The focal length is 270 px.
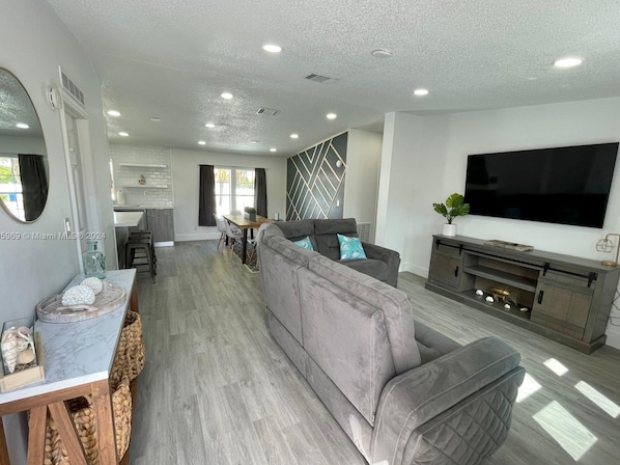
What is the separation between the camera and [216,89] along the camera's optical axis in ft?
9.70

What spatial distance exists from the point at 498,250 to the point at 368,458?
2.74m

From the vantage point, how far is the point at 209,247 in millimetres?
6336

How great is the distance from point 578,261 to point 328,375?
2.78 meters

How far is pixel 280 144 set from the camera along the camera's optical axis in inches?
241

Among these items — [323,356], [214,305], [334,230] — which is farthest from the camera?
[334,230]

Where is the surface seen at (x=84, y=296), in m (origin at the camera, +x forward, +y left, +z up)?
(1.34, 1.13, -0.32)

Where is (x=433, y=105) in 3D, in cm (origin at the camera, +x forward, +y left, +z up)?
(342, -153, 156)

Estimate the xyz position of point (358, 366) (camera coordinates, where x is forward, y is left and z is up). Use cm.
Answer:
(130, -23, -64)

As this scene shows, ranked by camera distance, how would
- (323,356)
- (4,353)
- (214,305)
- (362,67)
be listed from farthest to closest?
(214,305) → (362,67) → (323,356) → (4,353)

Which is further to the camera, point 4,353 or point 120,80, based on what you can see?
point 120,80

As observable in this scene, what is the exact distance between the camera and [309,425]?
1626 millimetres

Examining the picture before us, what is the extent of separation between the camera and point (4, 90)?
114 cm

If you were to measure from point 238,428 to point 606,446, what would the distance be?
212 centimetres

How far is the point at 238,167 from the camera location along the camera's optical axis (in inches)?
297

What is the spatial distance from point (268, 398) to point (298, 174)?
20.0 ft

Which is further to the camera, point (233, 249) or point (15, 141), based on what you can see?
point (233, 249)

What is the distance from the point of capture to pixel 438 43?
6.36ft

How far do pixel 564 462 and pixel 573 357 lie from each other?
4.58ft

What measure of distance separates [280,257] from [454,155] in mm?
3255

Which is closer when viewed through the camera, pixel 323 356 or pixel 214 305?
pixel 323 356

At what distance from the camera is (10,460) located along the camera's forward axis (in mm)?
991

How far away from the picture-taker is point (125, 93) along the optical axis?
122 inches
